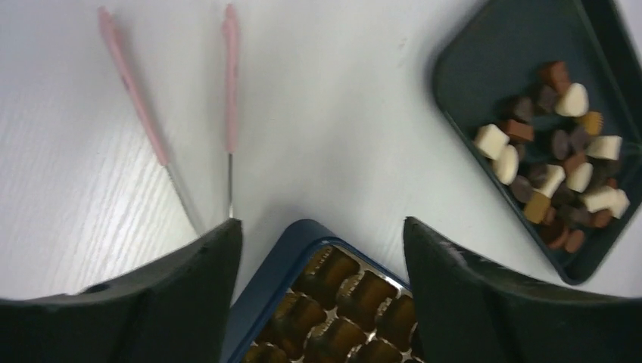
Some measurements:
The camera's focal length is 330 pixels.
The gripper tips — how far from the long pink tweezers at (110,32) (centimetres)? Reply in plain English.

Looks like 19 cm.

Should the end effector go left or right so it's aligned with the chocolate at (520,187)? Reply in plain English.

I'm going with right.

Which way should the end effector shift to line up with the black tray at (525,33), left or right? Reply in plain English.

Hmm, right.

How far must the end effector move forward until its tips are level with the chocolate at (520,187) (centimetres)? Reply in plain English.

Estimated 13 cm.

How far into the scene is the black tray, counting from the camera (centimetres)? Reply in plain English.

Somewhere near 34 cm.

